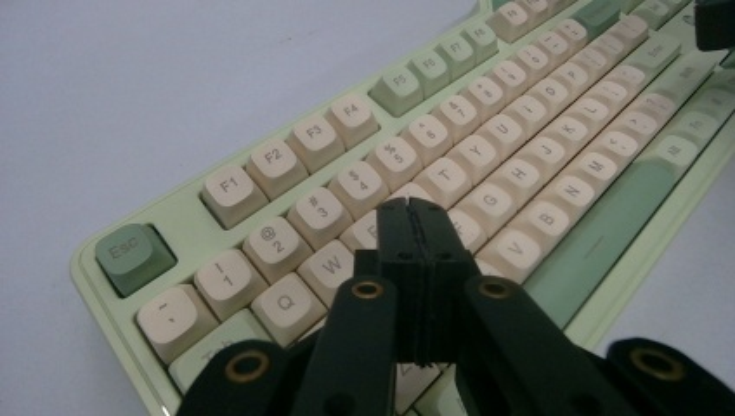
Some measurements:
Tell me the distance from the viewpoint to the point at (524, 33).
Around 0.20m.
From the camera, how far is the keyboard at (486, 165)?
Around 0.15m.
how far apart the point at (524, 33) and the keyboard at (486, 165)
Around 0.10m.
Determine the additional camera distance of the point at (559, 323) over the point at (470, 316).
Around 0.06m.
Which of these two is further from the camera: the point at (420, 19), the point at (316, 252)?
The point at (420, 19).
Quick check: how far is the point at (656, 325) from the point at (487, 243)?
Around 0.08m.
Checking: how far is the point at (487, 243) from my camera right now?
Around 0.14m.
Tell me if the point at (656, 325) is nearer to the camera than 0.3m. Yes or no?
Yes.
